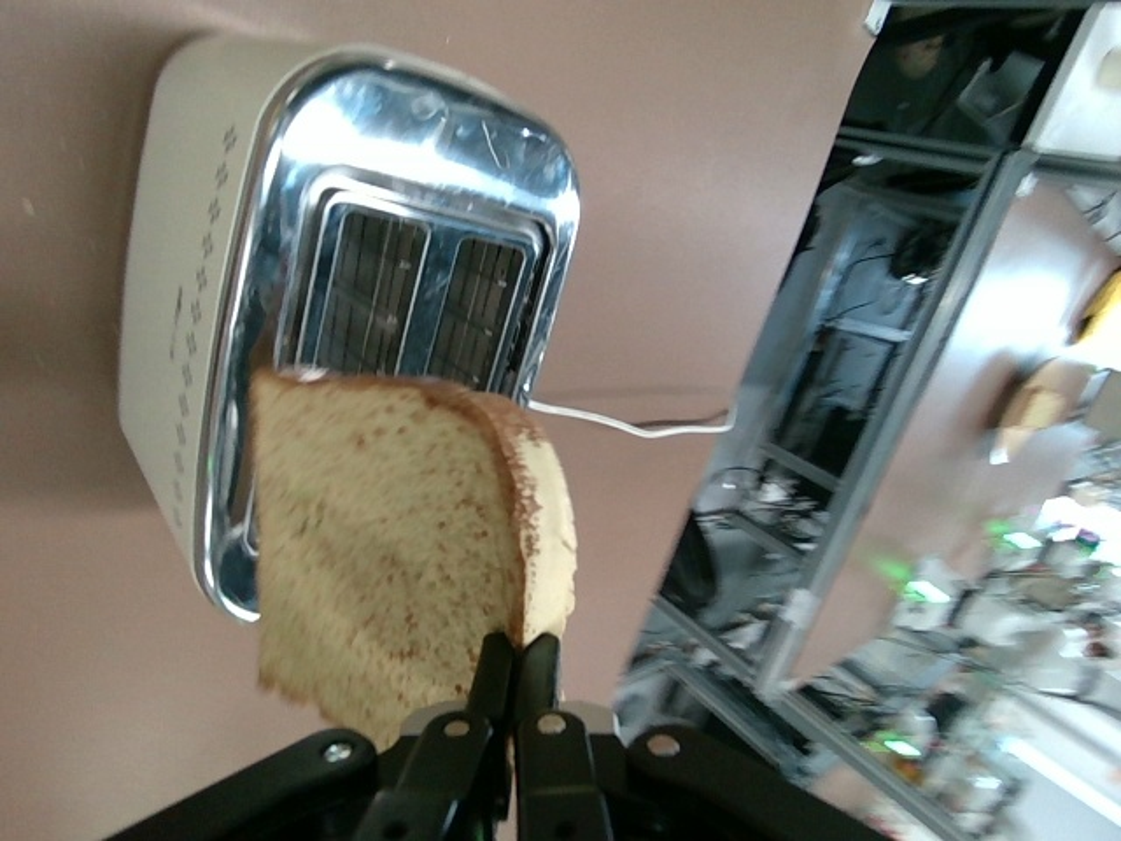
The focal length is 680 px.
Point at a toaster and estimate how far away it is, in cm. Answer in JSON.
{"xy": [352, 211], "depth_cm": 24.7}
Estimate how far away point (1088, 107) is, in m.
1.213
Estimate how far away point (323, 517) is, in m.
0.213
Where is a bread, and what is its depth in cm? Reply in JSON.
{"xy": [417, 535], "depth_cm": 19.0}
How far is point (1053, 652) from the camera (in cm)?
155.8
